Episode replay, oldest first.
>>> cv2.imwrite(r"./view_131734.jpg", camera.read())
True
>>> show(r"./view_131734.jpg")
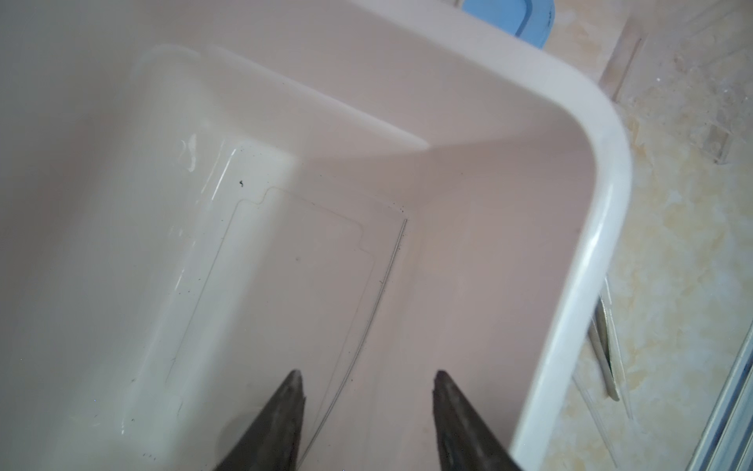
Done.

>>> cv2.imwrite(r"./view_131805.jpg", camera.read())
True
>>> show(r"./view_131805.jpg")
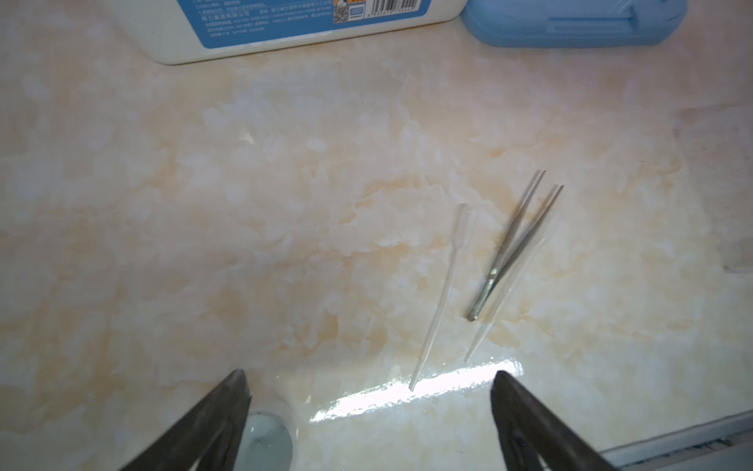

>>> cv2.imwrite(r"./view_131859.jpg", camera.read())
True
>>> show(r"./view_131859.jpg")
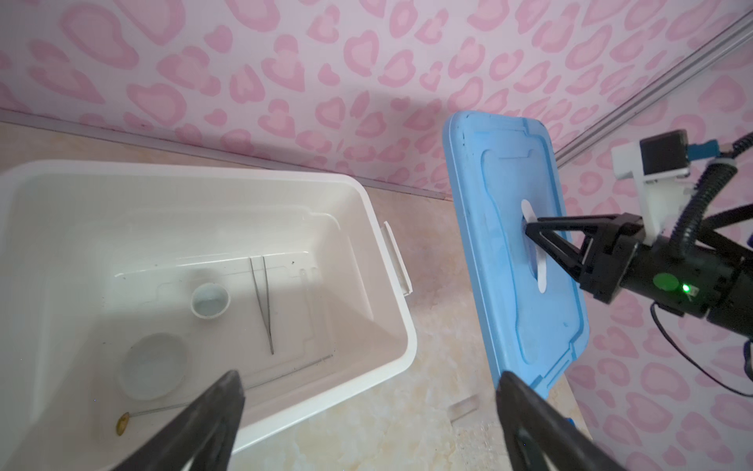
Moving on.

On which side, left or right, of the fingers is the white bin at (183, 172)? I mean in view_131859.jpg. left
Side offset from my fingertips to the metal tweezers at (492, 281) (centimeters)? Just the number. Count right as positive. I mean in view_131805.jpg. 10.3
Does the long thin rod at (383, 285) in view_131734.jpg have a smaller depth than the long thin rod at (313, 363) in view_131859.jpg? Yes
